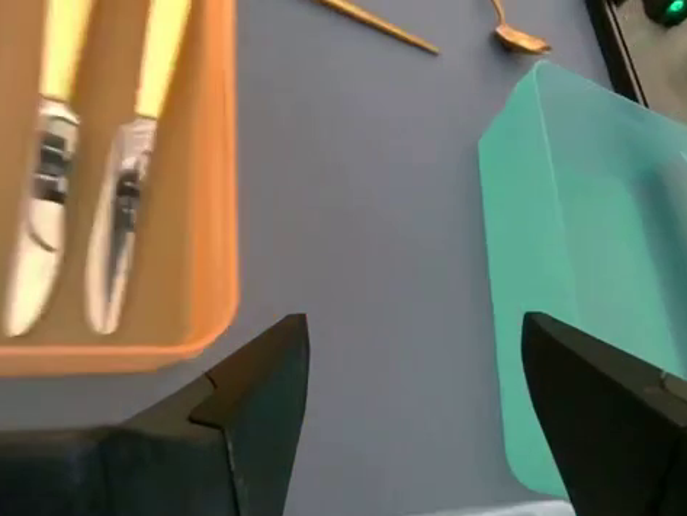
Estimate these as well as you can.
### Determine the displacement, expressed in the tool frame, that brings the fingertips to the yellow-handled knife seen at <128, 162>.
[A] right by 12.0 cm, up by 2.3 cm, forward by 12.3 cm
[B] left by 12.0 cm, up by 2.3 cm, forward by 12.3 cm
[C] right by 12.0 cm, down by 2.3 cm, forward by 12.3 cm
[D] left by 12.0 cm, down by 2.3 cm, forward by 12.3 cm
[B]

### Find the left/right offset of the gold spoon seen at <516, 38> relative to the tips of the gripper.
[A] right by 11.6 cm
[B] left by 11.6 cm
[A]

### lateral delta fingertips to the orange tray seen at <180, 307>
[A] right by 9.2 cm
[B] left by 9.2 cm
[B]

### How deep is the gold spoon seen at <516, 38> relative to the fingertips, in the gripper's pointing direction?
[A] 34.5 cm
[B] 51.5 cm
[A]

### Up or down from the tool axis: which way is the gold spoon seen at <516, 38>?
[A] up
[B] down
[A]

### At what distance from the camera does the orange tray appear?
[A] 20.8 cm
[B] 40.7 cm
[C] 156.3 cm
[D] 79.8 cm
[A]

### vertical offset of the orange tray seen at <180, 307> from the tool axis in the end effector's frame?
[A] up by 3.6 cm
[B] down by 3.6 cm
[B]

